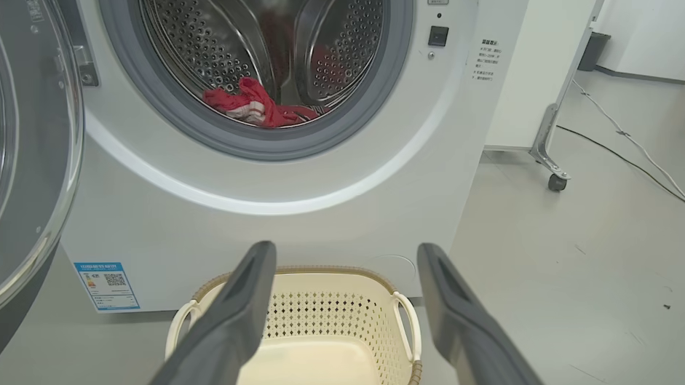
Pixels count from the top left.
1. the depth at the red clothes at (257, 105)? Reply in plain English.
The distance from the camera to the red clothes at (257, 105) is 20.0 inches.
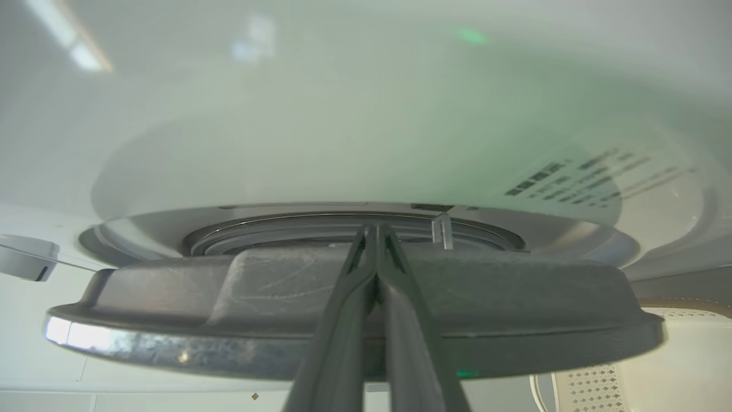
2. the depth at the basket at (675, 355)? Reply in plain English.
The distance from the camera to the basket at (675, 355) is 13.7 inches.
